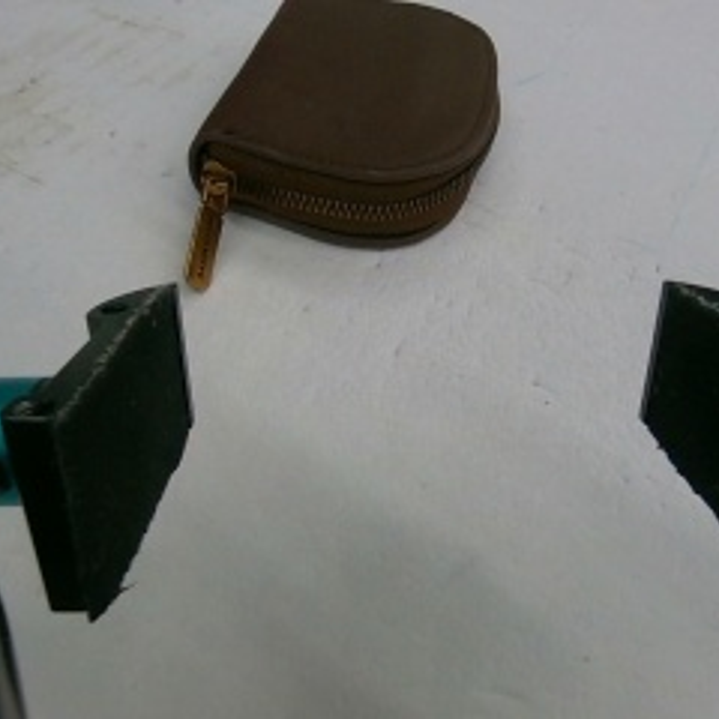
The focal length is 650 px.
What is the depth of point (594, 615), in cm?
13.5
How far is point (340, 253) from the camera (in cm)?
19.7
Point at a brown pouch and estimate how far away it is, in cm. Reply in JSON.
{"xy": [360, 121], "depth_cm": 19.2}
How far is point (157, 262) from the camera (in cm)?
19.0
